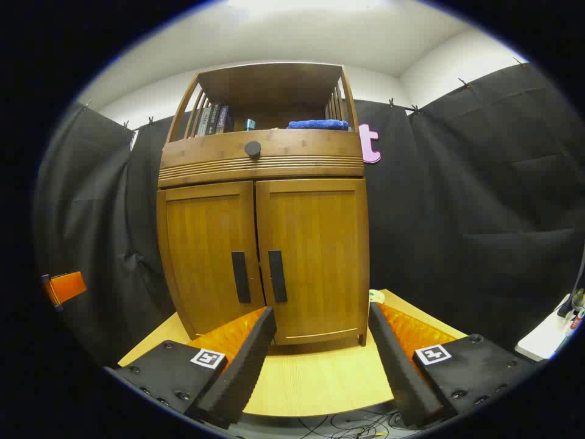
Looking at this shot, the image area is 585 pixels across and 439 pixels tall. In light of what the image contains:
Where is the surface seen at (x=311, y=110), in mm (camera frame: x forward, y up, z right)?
(875, 653, 77)

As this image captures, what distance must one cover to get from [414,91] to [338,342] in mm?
2541

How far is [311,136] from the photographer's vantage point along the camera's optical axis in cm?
48.4

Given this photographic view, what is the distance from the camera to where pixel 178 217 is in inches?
17.70

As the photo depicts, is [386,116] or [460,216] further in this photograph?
[386,116]

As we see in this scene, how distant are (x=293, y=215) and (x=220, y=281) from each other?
27.3 centimetres

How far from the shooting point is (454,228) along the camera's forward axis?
83.9cm

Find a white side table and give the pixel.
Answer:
(545,344)

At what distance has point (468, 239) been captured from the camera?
0.733 metres

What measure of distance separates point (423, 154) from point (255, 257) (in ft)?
4.299

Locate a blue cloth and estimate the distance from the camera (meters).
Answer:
(317,124), 0.516 meters

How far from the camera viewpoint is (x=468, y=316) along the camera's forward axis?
619mm

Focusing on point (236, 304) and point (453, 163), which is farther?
point (453, 163)

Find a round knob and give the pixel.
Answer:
(253, 149)

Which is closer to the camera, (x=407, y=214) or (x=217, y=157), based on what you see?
(x=217, y=157)

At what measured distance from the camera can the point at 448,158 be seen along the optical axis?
33.34 inches

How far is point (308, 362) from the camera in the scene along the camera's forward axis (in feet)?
1.581

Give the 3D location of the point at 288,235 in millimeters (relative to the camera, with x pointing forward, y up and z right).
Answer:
(469, -42, -10)

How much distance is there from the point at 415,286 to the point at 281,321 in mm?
1040

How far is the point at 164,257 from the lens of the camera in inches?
17.43
